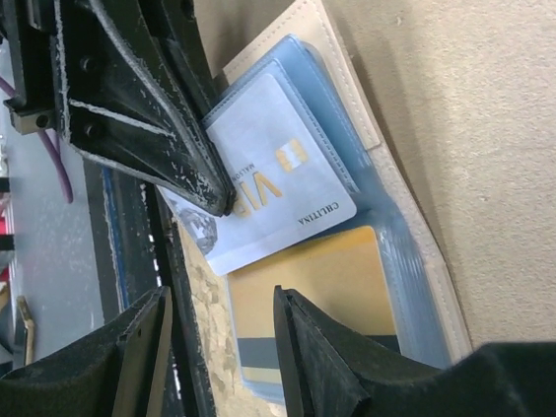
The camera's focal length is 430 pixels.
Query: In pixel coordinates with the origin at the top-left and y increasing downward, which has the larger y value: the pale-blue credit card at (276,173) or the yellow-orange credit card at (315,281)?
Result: The yellow-orange credit card.
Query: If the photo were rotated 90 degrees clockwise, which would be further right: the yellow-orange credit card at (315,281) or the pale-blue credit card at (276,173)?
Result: The pale-blue credit card.
